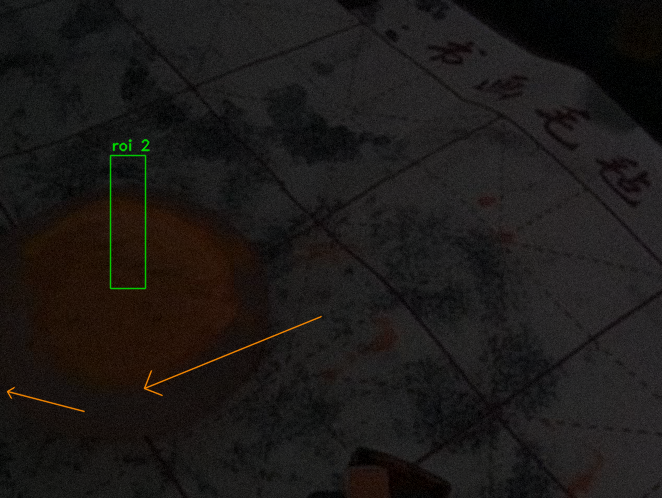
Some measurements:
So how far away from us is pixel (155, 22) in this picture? 401 mm
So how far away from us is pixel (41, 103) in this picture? 359 mm
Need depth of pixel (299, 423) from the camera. 263 mm
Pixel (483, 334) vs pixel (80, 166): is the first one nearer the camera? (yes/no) Yes
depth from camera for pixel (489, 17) 416 mm
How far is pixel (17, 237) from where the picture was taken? 291 mm
